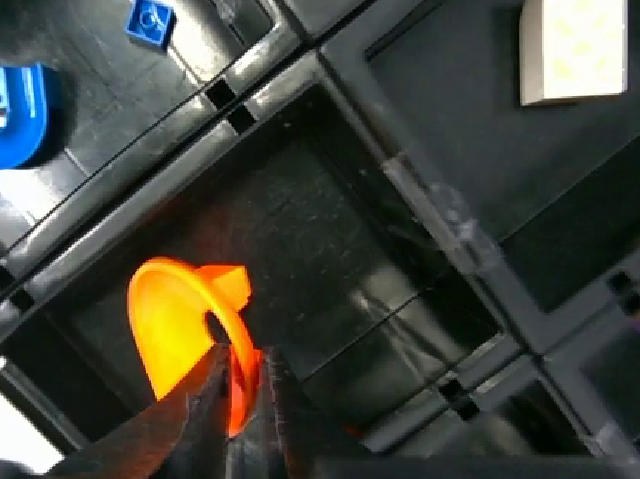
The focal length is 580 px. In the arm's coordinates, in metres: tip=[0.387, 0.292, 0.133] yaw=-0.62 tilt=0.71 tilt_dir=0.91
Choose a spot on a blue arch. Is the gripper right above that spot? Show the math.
Blue arch: pixel (5, 148)
Spot straight below the gripper: (243, 358)
Offset right in the picture ~ -0.097 m
Offset up in the picture ~ 0.061 m
Picture right, in the arm's axes = (cos(yaw), sin(yaw)) = (cos(-0.62), sin(-0.62)) = (0.814, -0.581)
Picture up, in the arm's axes = (-sin(yaw), cos(yaw)) = (0.581, 0.814)
Move = offset right * picture right + offset up * picture up = -0.097 * (0.814, -0.581) + 0.061 * (0.581, 0.814) = (-0.044, 0.106) m
New position = tip + move = (0.387, 0.292) + (-0.044, 0.106) = (0.343, 0.398) m
Distance to move = sqrt((-0.044)**2 + 0.106**2) = 0.115 m
Lined up (within 0.02 m)? 0.115 >= 0.02, so no
